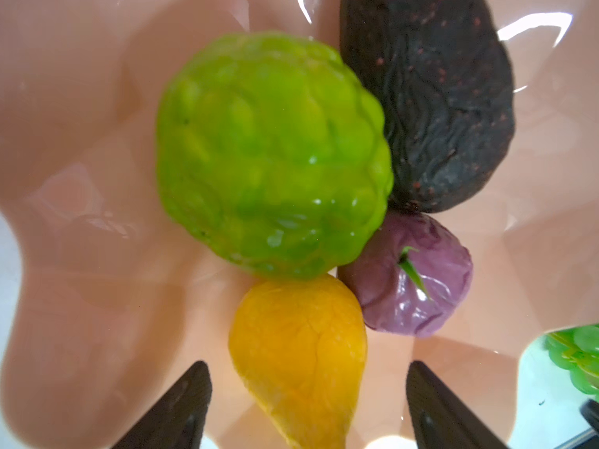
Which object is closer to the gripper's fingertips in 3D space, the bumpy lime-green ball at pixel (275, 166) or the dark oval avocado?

the bumpy lime-green ball

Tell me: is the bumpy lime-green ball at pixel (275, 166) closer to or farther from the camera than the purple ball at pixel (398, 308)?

closer

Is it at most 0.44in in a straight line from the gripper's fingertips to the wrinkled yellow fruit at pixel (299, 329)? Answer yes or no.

no

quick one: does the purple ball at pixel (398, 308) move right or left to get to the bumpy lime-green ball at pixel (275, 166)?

left

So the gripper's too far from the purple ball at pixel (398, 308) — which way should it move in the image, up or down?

up

